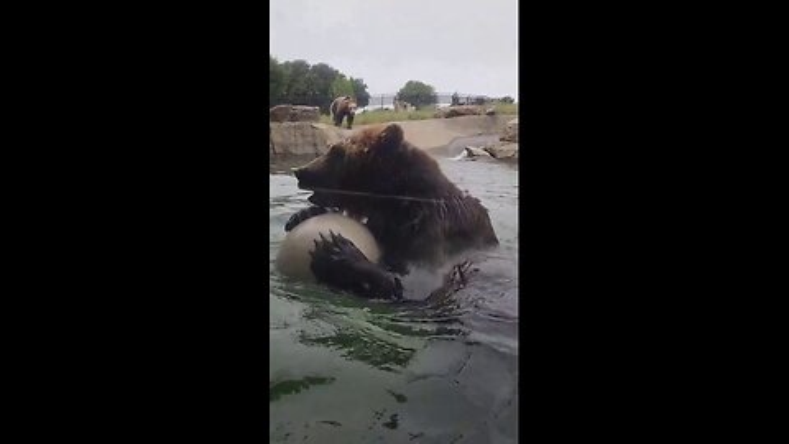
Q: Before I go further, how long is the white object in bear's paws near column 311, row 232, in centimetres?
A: Maybe 39.6 centimetres.
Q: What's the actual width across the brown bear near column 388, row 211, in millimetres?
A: I'd put it at 697 millimetres.
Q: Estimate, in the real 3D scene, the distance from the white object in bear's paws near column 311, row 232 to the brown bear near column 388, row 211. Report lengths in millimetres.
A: Around 333 millimetres, point to point.
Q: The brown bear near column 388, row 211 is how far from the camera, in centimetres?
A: 334.3 centimetres, roughly.
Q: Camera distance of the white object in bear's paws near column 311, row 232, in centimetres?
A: 337.7 centimetres, roughly.
